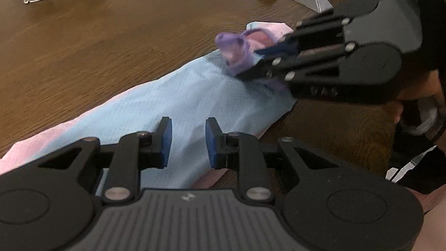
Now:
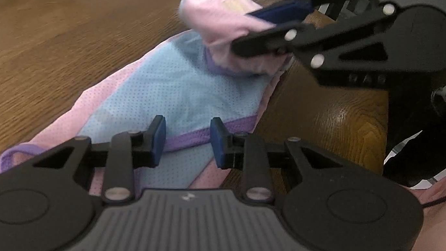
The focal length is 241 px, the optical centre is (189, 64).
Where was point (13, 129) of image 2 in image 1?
[59, 118]
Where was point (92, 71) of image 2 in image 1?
[131, 73]
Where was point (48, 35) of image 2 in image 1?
[90, 41]
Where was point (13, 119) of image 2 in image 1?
[60, 111]
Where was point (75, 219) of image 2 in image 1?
on the gripper
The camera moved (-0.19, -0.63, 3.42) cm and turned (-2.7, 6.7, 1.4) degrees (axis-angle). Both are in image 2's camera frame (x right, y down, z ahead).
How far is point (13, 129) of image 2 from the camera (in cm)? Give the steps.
Same point in image 1: (59, 118)
Lens distortion: too large to triangulate
Depth by eye ≈ 14.4 cm
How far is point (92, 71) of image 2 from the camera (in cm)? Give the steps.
Same point in image 1: (131, 73)
Lens distortion: too large to triangulate
Depth by eye ≈ 20.4 cm
